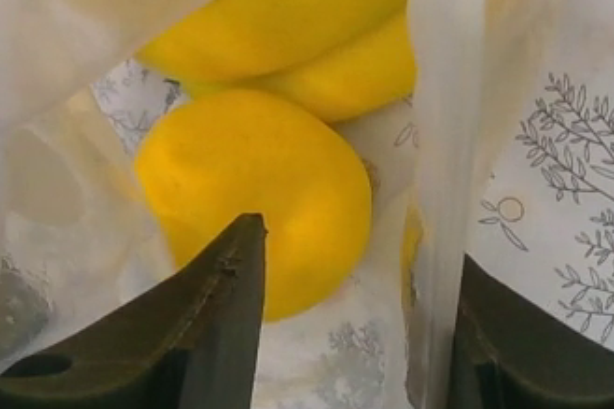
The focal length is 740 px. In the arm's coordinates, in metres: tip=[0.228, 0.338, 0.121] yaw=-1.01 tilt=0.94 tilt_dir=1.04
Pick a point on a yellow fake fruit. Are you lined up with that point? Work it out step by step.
Yellow fake fruit: at (234, 154)
Going straight down, the gripper lands at: (510, 174)
Error right in the image ≈ -0.056 m
Error up in the image ≈ 0.009 m
Image right, in the arm's axes = (cos(yaw), sin(yaw)) = (cos(-1.01), sin(-1.01)) = (0.532, -0.847)
Image up, in the arm's axes = (-sin(yaw), cos(yaw)) = (0.847, 0.532)
Move = error right · image right + error up · image up = -0.056 · (0.532, -0.847) + 0.009 · (0.847, 0.532) = (-0.022, 0.052) m
Goal = tip + move = (0.228, 0.338) + (-0.022, 0.052) = (0.206, 0.390) m
Length of the move = √((-0.022)² + 0.052²) = 0.056 m
Lined up (within 0.02 m)? 0.056 ≥ 0.02, so no
